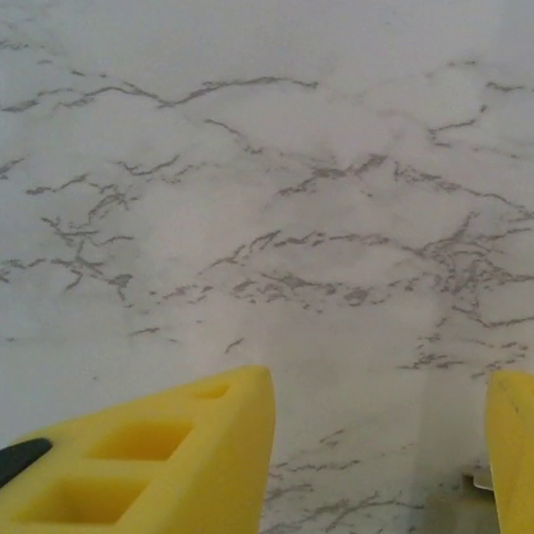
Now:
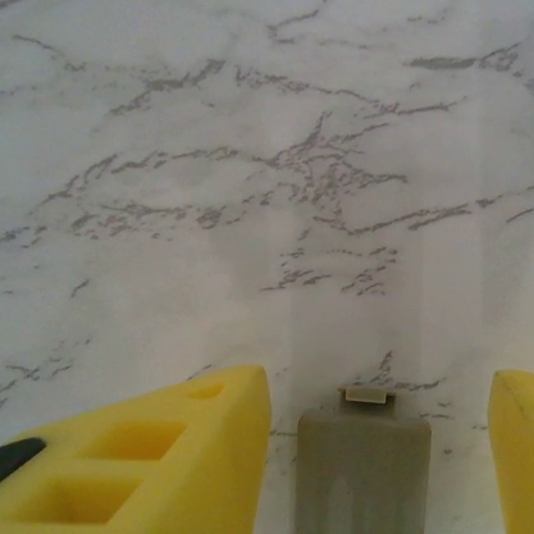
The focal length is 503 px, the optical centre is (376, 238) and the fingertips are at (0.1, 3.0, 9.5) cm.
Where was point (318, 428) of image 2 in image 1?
[435, 503]
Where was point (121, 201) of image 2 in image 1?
[279, 272]
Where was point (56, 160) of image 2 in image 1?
[228, 230]
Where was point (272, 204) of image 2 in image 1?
[415, 290]
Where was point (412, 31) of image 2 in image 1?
out of view
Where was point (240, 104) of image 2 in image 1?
[395, 197]
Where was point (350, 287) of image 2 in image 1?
[480, 375]
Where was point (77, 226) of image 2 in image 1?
[238, 289]
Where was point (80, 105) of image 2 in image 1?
[253, 184]
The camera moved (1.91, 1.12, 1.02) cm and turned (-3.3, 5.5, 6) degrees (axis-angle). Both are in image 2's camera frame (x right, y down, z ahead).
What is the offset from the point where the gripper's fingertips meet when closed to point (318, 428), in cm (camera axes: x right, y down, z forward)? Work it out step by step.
In image 1: (435, 503)
Lens distortion: small
Corrected for the turn = (435, 503) rotated by (3.3, -5.5, -6) degrees = (410, 460)
Disparity in x = 410 − 318 = 92 px
Pixels from centre = 410 − 376 = 34 px
Depth = (focal length × move right − pixels from centre × move ahead) ÷ disparity = (503 × 1.91 − 34 × 1.02) ÷ 92 = (960.73 − 34.68) ÷ 92 = 926.05 ÷ 92 = 10.1 cm
Right of the camera = (x − centre x) × depth ÷ focal length = (318 − 376) × 10.1 ÷ 503 = -1.2 cm
Down from the camera = (y − centre y) × depth ÷ focal length = (428 − 238) × 10.1 ÷ 503 = 3.8 cm
Offset = (right, down, depth) − fingertips = (-1.2, 3.8, 10.1) − (0.1, 3.0, 9.5) = (-1.3, 0.8, 0.6) cm
If I closed now, would that point be between the fingertips? maybe
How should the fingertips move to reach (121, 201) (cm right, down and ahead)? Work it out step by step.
In image 1: (279, 272)
Lens distortion: small
Corrected for the turn = (279, 272) rotated by (3.3, -5.5, -6) degrees = (231, 256)
Disparity in x = 231 − 121 = 110 px
Pixels from centre = 231 − 376 = -145 px
Depth = (focal length × move right − pixels from centre × move ahead) ÷ disparity = (503 × 1.91 − (-145) × 1.02) ÷ 110 = (960.73 − (-147.9)) ÷ 110 = 1108.63 ÷ 110 = 10.1 cm
Right of the camera = (x − centre x) × depth ÷ focal length = (121 − 376) × 10.1 ÷ 503 = -5.1 cm
Down from the camera = (y − centre y) × depth ÷ focal length = (201 − 238) × 10.1 ÷ 503 = -0.7 cm
Offset = (right, down, depth) − fingertips = (-5.1, -0.7, 10.1) − (0.1, 3.0, 9.5) = (-5.2, -3.7, 0.6) cm
If I closed now, would that point be between the fingertips? no
